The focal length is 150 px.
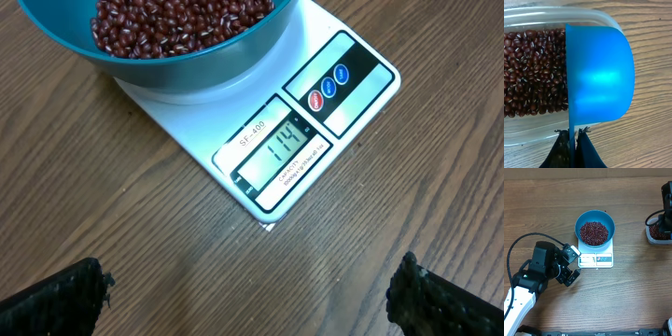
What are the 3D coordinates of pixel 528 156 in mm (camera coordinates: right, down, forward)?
(-90, 108, 219)

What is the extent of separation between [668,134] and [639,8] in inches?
10.02

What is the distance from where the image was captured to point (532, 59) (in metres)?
0.16

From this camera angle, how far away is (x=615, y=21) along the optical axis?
208 millimetres

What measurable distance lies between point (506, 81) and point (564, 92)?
6.4cm

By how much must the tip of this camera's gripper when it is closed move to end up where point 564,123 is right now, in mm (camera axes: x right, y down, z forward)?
(-29, 27, 135)

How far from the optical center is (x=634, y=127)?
0.29 m

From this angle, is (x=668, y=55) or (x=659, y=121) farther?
(x=659, y=121)

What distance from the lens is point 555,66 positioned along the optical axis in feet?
0.55

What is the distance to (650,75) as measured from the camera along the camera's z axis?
27.2cm

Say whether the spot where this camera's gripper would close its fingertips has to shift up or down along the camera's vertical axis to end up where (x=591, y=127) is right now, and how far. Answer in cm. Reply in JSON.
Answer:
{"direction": "down", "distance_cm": 3.7}

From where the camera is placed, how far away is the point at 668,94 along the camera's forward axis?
0.30 m

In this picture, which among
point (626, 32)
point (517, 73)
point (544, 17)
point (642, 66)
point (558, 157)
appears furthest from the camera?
point (642, 66)

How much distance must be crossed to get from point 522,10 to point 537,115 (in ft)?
0.45

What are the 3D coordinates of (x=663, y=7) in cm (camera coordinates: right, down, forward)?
(12.2, -12.3, 25.1)

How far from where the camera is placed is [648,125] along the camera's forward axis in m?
0.30

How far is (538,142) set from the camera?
22.1 cm

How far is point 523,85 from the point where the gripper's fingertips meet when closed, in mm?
96

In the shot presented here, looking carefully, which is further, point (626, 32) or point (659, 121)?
point (659, 121)

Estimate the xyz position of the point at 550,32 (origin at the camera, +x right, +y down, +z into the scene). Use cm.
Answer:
(-4.0, -5.5, 15.8)

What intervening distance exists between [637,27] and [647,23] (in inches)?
0.83

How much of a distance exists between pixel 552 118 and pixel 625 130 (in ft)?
0.45

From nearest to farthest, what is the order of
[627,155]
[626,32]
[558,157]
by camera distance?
[558,157]
[626,32]
[627,155]

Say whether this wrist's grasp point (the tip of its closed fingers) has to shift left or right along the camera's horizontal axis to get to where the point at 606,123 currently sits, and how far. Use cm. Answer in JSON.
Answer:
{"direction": "right", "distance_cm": 3.9}

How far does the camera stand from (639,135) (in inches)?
11.64

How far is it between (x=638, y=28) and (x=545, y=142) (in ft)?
0.75
